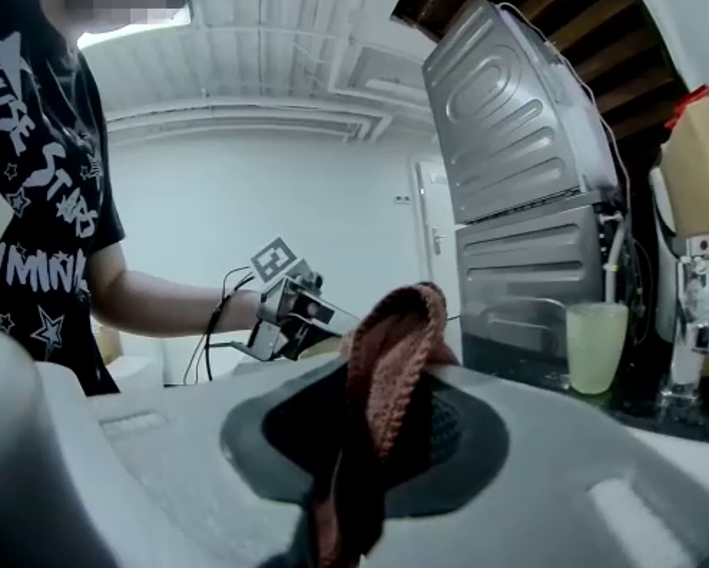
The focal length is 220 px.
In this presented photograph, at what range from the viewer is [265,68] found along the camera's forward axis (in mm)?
1293

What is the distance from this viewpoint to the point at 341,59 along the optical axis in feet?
3.571

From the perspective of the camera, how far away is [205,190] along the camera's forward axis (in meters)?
1.714

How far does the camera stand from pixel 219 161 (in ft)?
5.683

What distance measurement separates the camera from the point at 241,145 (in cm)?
177.9

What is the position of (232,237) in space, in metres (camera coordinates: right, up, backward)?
(-1.126, 0.400, -1.821)

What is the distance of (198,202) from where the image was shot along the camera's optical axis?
1704 mm

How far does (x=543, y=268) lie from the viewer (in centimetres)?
48.0

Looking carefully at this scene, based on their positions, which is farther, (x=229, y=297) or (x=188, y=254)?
(x=188, y=254)

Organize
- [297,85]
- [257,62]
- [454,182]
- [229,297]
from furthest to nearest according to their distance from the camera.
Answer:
[297,85] → [257,62] → [454,182] → [229,297]

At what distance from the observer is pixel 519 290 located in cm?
56.5

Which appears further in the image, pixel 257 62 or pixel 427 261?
pixel 427 261

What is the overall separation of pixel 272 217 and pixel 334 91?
4.199 feet

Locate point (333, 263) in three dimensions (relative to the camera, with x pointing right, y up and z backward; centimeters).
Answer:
(-21.3, 20.2, -211.9)

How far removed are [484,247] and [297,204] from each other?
1790mm

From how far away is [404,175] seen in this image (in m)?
2.323

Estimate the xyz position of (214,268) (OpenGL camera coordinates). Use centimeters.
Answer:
(-127.3, 10.3, -178.4)

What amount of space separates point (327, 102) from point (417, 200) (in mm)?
1461

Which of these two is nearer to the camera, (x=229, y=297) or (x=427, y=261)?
(x=229, y=297)

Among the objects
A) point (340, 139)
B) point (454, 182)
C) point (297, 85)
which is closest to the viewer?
point (454, 182)

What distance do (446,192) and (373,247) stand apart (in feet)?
4.118

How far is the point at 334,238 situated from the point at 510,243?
67.77 inches

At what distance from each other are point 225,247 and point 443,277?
7.728 ft
